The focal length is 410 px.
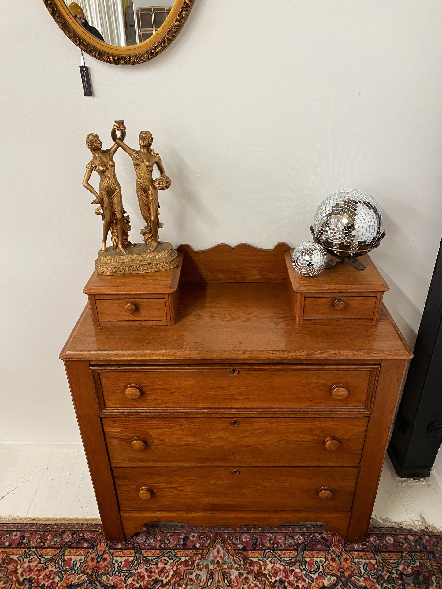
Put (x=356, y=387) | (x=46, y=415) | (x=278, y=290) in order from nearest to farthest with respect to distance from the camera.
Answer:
(x=356, y=387)
(x=278, y=290)
(x=46, y=415)

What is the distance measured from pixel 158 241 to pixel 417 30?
42.1 inches

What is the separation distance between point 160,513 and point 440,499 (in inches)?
47.7

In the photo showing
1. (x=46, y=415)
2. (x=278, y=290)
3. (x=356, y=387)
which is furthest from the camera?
(x=46, y=415)

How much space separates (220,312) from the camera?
1436 mm

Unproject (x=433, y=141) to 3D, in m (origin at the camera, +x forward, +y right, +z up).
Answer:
(1.42, 0.74, 0.53)

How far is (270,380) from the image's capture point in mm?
1312

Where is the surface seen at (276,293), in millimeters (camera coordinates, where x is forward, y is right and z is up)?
(1555, 210, 2)

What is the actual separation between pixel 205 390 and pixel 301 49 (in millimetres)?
1152

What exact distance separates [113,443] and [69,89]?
123 cm

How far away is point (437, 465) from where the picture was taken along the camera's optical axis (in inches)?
73.2

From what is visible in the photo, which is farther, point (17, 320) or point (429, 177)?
point (17, 320)

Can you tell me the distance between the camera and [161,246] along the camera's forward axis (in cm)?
144

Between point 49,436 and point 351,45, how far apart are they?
2127 mm

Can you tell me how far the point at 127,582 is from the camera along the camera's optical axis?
1.51 m

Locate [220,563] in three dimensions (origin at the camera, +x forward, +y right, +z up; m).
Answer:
(1.56, 0.00, -1.03)

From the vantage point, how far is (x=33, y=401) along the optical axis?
1974 mm

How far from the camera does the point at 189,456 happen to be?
1.46 metres

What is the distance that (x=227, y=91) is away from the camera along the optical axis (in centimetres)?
137

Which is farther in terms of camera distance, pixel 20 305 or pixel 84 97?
pixel 20 305

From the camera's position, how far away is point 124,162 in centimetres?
147

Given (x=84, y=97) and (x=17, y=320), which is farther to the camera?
(x=17, y=320)

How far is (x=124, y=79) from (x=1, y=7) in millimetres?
420
